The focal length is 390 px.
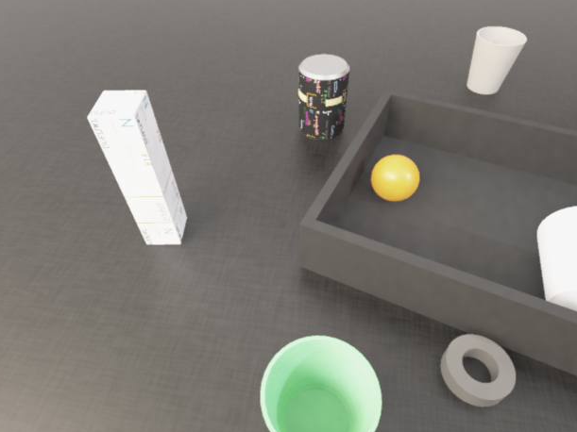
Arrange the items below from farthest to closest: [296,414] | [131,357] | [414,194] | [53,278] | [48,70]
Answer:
[48,70]
[414,194]
[53,278]
[131,357]
[296,414]

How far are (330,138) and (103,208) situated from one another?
34.9 centimetres

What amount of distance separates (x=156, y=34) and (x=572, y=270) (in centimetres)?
93.4

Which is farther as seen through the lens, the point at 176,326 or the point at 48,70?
the point at 48,70

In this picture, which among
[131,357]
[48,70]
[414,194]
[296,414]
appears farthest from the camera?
[48,70]

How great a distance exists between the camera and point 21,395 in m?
0.36

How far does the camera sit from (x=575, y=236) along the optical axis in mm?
377

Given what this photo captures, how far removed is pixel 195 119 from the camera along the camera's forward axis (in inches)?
26.35

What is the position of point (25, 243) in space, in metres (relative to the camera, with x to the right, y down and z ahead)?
(-0.330, 0.035, 0.488)

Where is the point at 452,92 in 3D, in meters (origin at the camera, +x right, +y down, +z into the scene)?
(0.303, -0.227, 0.710)

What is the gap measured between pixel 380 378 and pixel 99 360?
0.28m

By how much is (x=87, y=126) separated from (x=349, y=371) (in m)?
0.59

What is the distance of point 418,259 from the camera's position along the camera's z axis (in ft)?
1.20

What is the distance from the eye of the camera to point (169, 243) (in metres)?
0.48

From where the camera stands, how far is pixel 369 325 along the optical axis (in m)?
0.40

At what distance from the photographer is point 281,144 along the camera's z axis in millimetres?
615

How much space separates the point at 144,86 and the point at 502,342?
2.363ft

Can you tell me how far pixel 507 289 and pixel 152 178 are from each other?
1.170 feet

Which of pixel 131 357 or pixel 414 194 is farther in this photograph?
pixel 414 194

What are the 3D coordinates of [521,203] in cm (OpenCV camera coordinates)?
(31.0, -1.7, 51.2)

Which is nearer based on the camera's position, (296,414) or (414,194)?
(296,414)

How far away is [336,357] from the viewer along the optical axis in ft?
1.04

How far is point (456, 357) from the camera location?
1.174 ft
